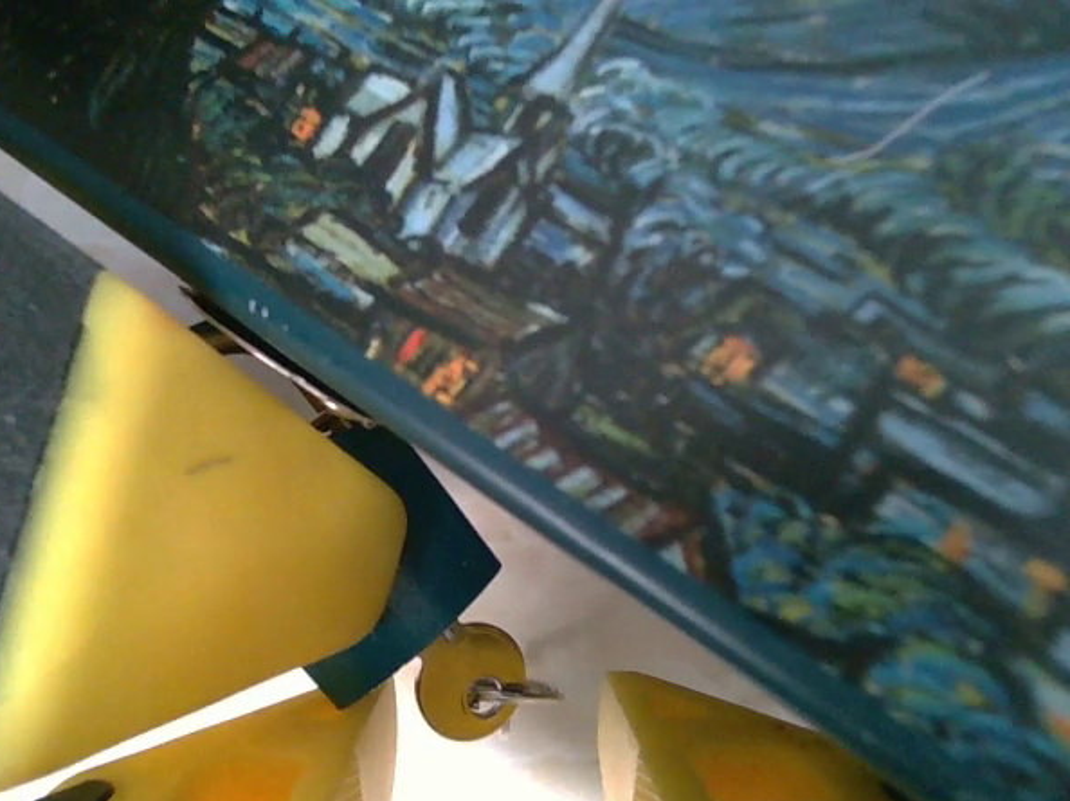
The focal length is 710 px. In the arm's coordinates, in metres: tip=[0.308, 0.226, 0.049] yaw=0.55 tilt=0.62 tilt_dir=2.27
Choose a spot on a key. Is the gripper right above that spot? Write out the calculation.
Key: pixel (505, 692)
Where the gripper would land: (500, 703)
Gap right in the picture ≈ 0.001 m
Gap up in the picture ≈ 0.001 m
Picture right, in the arm's axes = (cos(yaw), sin(yaw)) = (cos(0.55), sin(0.55)) = (0.853, 0.523)
Picture up, in the arm's axes = (-sin(yaw), cos(yaw)) = (-0.523, 0.853)
Move = gap right * picture right + gap up * picture up = 0.001 * (0.853, 0.523) + 0.001 * (-0.523, 0.853) = (0.000, 0.001) m
New position = tip + move = (0.308, 0.226) + (0.000, 0.001) = (0.308, 0.227) m
Length of the move = sqrt(0.000^2 + 0.001^2) = 0.001 m
Lined up (within 0.02 m)? 0.001 < 0.02, so yes
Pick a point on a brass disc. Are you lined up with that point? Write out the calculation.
Brass disc: pixel (458, 681)
Where the gripper would land: (500, 703)
Gap right in the picture ≈ -0.005 m
Gap up in the picture ≈ 0.003 m
Picture right, in the arm's axes = (cos(yaw), sin(yaw)) = (cos(0.55), sin(0.55)) = (0.853, 0.523)
Picture up, in the arm's axes = (-sin(yaw), cos(yaw)) = (-0.523, 0.853)
Move = gap right * picture right + gap up * picture up = -0.005 * (0.853, 0.523) + 0.003 * (-0.523, 0.853) = (-0.006, 0.000) m
New position = tip + move = (0.308, 0.226) + (-0.006, 0.000) = (0.302, 0.226) m
Length of the move = sqrt((-0.006)^2 + 0.000^2) = 0.006 m
Lined up (within 0.02 m)? 0.006 < 0.02, so yes
